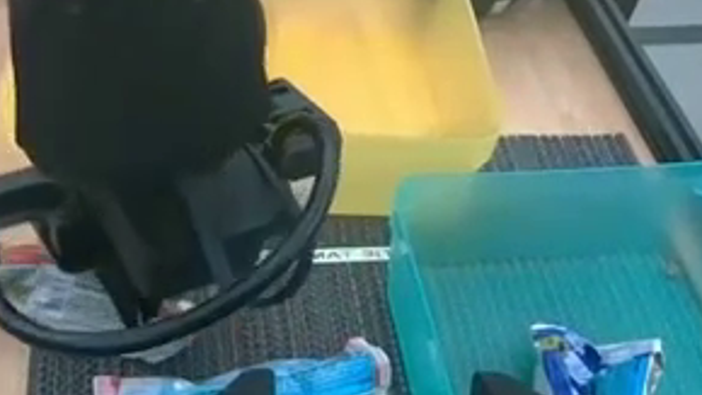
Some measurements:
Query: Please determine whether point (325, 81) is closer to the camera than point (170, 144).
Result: no
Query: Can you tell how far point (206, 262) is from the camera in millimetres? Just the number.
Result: 244
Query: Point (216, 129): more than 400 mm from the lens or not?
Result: no
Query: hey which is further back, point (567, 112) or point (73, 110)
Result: point (567, 112)
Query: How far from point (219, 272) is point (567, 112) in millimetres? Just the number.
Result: 358
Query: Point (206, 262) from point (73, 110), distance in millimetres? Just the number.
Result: 64
